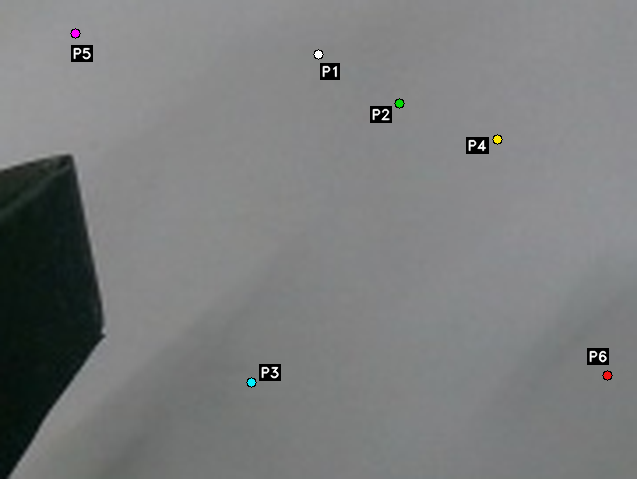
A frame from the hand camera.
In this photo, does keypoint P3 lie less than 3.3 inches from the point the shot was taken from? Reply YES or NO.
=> NO
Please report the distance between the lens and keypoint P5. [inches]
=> 5.9
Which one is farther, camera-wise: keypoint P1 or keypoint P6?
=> keypoint P1
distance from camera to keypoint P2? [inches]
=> 5.2
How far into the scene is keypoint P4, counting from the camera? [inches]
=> 5.0
